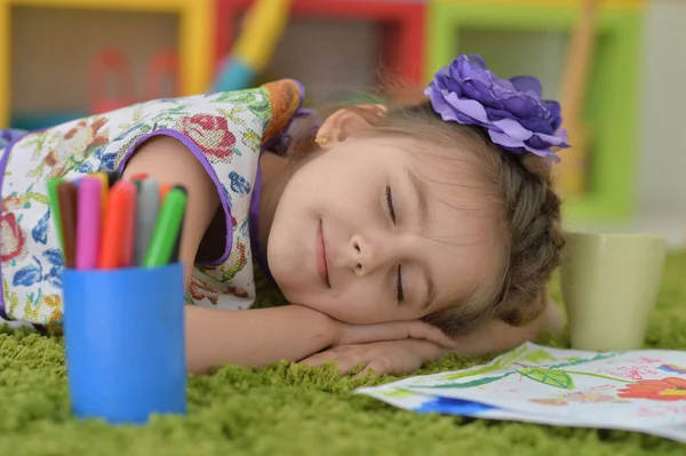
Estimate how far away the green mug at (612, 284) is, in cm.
117.0
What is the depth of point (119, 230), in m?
0.84
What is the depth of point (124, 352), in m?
0.85
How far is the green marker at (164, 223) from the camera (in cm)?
84.8
